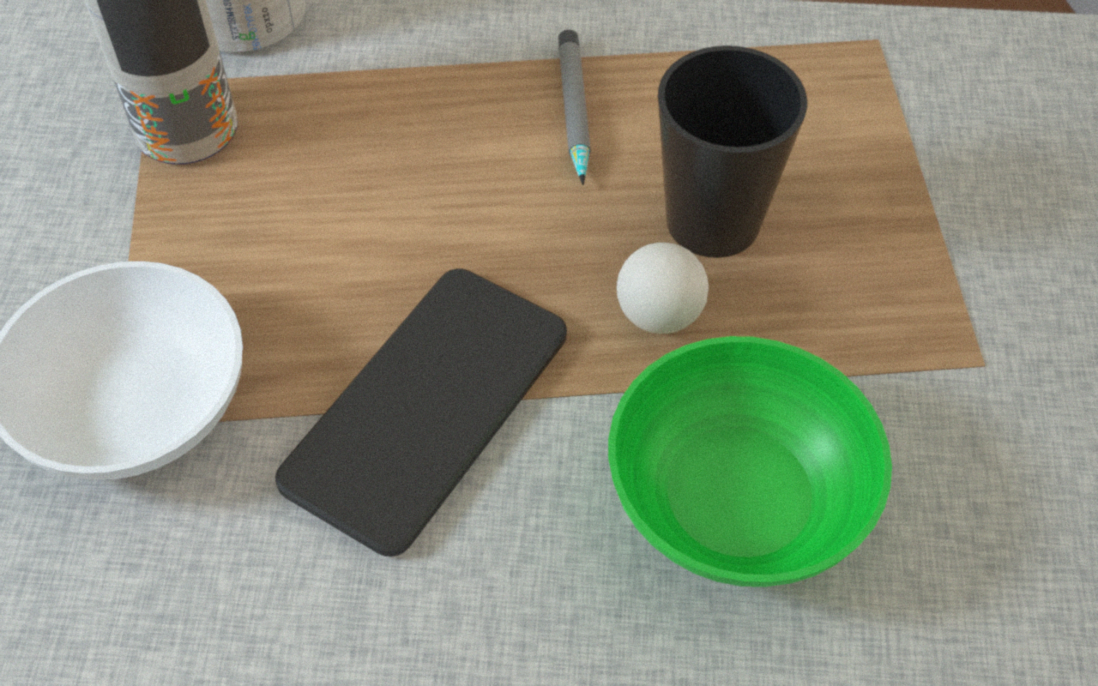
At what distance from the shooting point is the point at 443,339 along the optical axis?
613mm

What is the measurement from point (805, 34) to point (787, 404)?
25.5cm

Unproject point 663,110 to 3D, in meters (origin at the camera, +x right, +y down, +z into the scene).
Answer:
(0.050, -0.103, 0.590)

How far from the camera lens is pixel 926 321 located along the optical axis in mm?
629

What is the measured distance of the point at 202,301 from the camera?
0.606m

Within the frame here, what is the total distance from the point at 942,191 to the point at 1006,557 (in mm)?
203

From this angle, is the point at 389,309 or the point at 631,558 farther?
the point at 389,309

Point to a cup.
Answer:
[725, 113]

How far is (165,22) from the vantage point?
609 millimetres

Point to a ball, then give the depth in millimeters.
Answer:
[662, 288], 593 millimeters

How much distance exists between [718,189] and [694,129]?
0.177 feet

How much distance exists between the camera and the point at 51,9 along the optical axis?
0.755 m

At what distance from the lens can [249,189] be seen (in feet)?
2.218

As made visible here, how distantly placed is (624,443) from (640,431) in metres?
0.014

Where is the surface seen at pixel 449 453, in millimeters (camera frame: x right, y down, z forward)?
(-43, 48, 579)

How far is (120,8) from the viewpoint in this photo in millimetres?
597

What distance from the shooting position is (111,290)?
612 mm

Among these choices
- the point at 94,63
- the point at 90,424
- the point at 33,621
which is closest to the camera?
the point at 33,621

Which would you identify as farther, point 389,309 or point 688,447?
point 389,309
